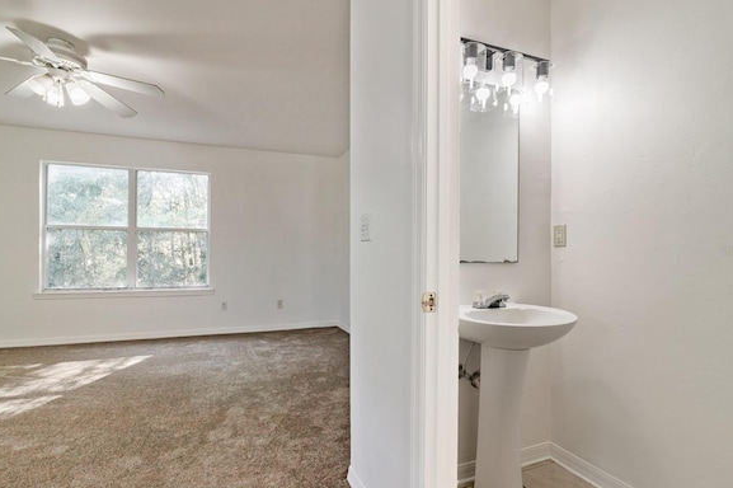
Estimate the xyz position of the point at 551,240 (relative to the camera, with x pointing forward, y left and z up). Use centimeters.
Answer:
(188, -96, 2)

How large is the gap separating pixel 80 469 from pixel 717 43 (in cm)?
318

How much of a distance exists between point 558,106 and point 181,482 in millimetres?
2562

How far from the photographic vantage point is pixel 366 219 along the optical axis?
1.41 meters

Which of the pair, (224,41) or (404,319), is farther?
(224,41)

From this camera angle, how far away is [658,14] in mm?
1475

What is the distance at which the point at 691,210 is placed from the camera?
1.36 meters

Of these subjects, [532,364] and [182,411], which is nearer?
[532,364]

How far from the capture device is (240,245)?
4709 mm

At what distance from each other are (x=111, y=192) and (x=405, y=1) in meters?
4.49

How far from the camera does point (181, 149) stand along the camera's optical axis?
445 cm

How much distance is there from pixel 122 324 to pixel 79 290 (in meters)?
0.61

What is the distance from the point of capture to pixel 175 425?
2.11 m

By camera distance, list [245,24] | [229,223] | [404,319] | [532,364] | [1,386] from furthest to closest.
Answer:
[229,223] → [1,386] → [245,24] → [532,364] → [404,319]

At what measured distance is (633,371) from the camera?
1539 millimetres

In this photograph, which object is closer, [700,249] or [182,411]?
[700,249]

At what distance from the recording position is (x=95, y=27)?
2145 millimetres

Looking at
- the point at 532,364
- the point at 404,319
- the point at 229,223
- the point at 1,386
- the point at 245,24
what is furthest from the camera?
the point at 229,223

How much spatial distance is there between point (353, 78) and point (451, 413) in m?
1.38

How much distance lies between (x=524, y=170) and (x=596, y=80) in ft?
1.63

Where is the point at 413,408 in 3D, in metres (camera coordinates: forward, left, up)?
(1.05, -0.14, -0.49)

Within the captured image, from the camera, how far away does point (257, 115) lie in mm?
3592

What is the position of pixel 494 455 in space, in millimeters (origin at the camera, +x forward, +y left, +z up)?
(1488, -533, -881)
